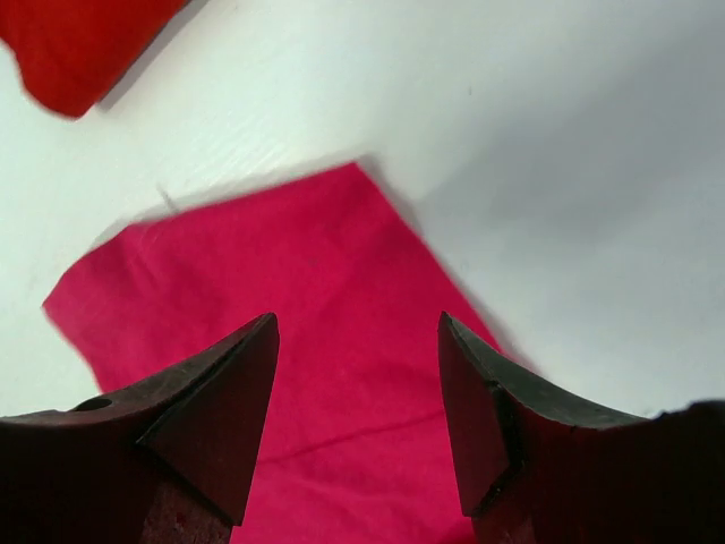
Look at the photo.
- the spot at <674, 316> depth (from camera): 175 millimetres
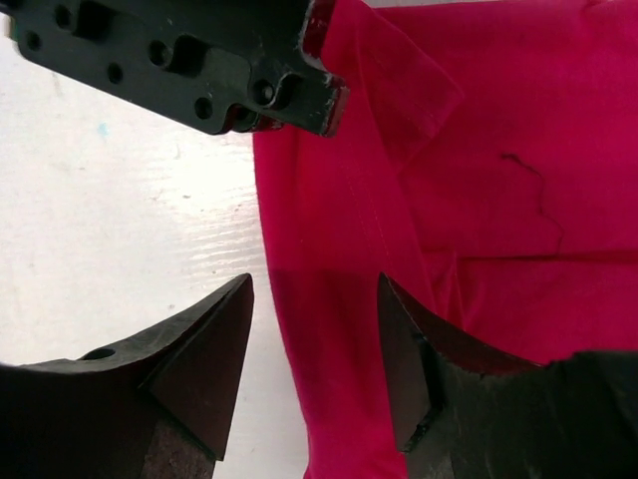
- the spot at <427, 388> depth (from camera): 72 millimetres
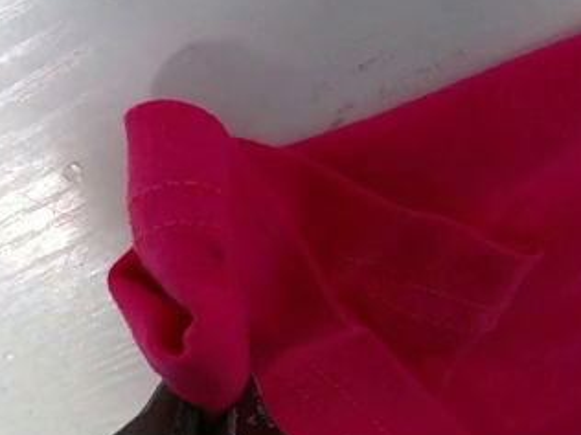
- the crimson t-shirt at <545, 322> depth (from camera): 163 millimetres
